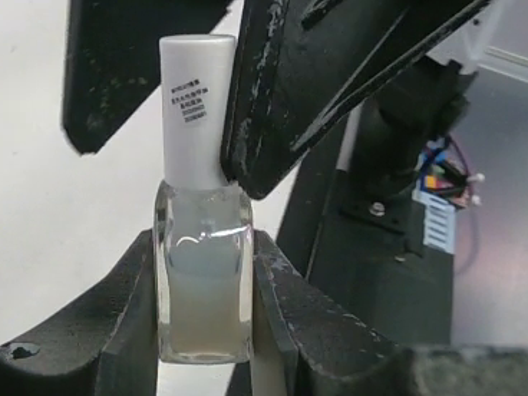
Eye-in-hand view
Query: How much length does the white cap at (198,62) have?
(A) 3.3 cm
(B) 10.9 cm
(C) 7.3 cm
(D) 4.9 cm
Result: A
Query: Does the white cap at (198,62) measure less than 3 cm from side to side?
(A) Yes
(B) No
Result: A
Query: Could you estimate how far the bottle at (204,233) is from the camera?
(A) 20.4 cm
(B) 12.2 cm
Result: B
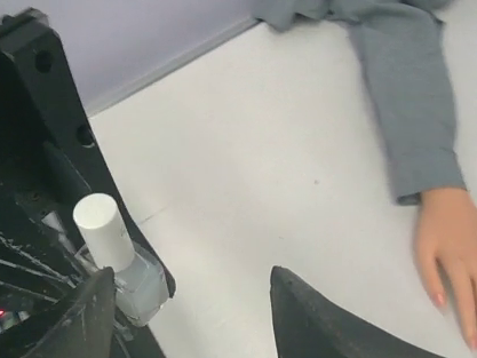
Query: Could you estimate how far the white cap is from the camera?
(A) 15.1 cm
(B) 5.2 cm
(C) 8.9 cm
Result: A
